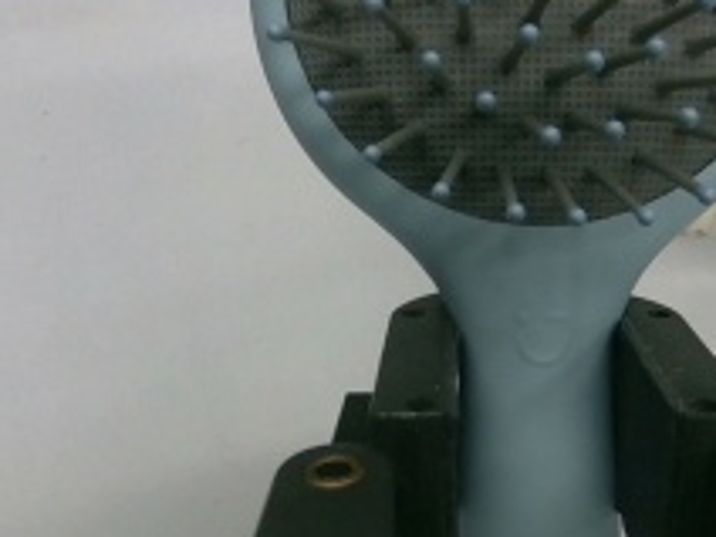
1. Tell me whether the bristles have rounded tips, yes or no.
Yes, the bristles end in small rounded tips.
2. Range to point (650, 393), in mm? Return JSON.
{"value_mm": 73}
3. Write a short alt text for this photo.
A blue-grey hairbrush with ball-tipped bristles is held between black gripper jaws against a pale background.
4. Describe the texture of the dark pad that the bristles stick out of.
The dark pad has a fine, grid-like woven or mesh texture.
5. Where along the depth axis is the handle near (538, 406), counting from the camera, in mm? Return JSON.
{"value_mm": 82}
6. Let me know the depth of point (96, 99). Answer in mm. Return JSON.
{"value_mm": 314}
